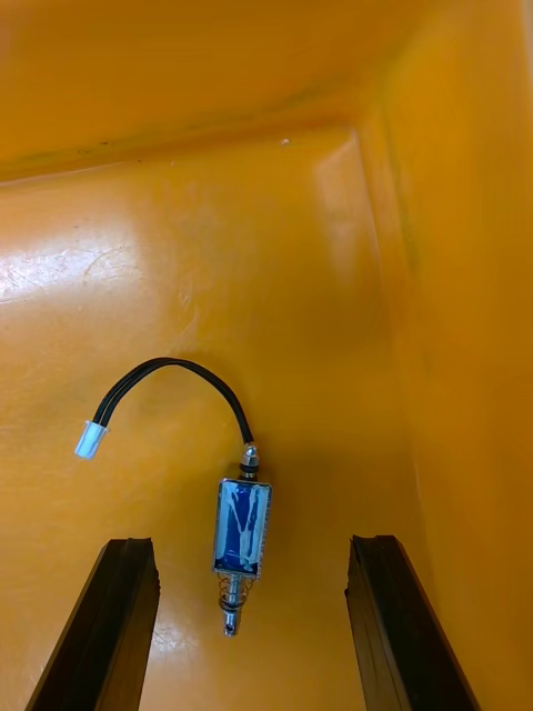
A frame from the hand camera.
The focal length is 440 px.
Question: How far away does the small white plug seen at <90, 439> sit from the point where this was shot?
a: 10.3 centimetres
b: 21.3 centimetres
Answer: a

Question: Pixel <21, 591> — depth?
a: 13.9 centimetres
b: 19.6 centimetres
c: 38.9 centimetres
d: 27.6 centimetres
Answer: a

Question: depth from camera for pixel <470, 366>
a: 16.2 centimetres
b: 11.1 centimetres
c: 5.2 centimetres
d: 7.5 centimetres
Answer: b

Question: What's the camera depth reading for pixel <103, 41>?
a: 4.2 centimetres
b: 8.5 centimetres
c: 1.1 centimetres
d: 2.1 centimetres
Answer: b

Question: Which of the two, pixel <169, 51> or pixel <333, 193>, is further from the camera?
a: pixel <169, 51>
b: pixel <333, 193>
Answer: b

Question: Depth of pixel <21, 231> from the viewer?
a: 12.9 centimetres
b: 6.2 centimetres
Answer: a

